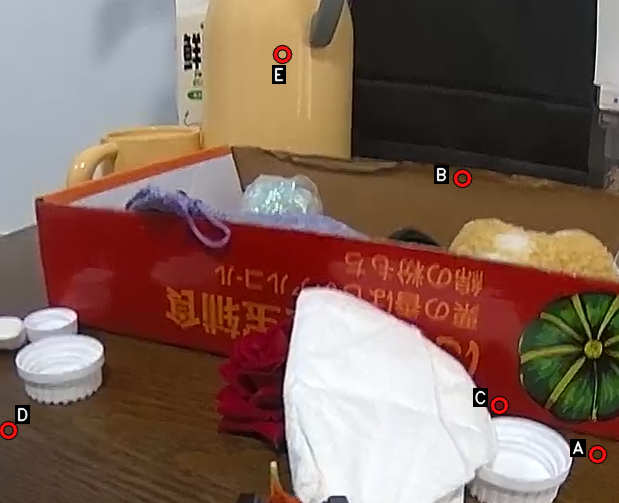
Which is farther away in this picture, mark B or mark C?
mark B
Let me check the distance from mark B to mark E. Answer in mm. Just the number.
192
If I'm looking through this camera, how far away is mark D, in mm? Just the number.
252
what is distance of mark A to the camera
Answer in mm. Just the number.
247
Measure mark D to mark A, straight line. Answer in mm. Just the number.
249
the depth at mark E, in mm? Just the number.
552
